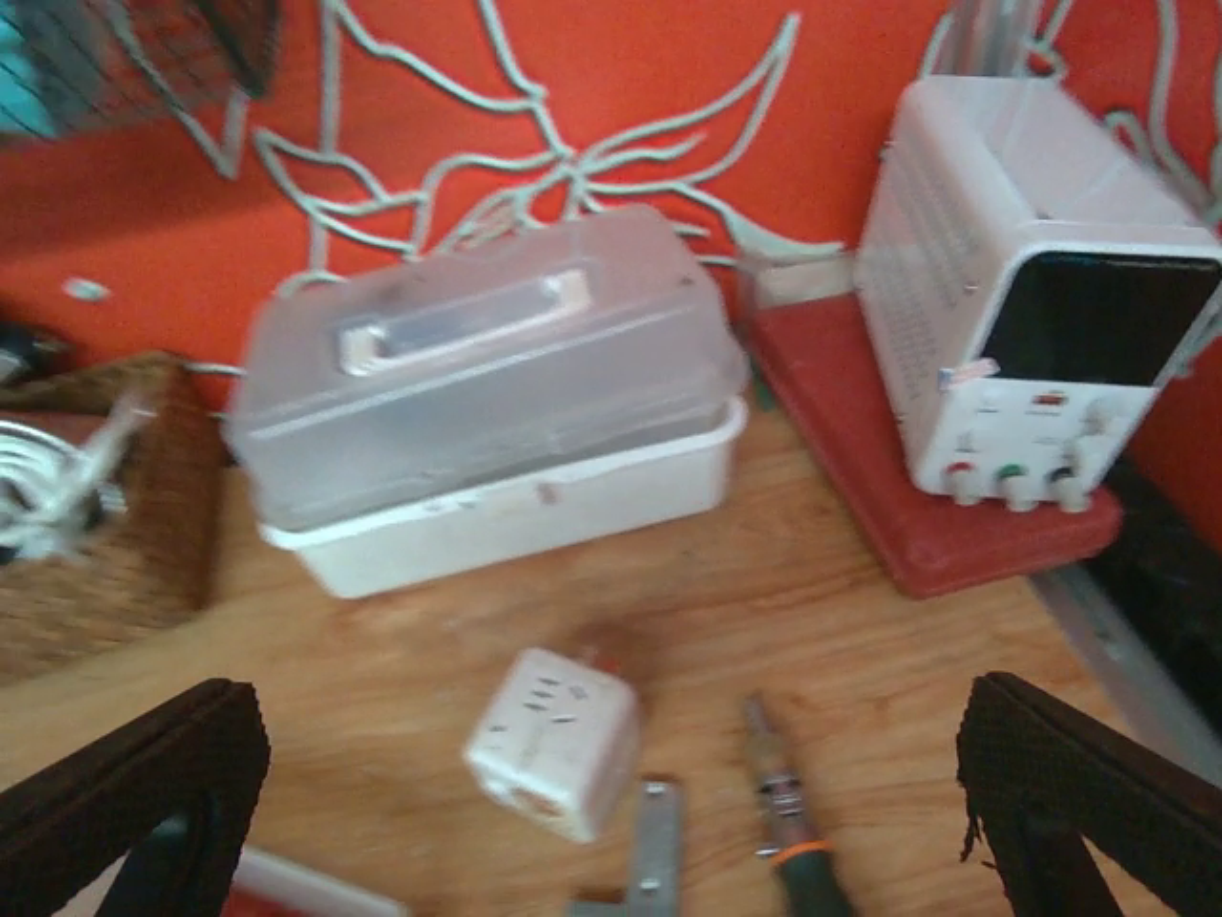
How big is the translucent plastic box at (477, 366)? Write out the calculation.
Physical size ≈ 24.8 cm
Edge pixels: (226, 431), (720, 305)
Size in pixels = sqrt((720 - 226)^2 + (431 - 305)^2) = 510 px
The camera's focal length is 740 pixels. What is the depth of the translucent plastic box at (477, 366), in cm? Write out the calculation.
Depth = focal length * physical size / size in pixels = 740 * 24.8 / 510 = 36.0 cm
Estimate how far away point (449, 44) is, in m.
0.417
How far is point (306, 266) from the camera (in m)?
0.493
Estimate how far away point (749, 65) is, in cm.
45.3
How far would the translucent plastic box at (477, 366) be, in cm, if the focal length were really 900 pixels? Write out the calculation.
Depth = focal length * physical size / size in pixels = 900 * 24.8 / 510 = 43.8 cm
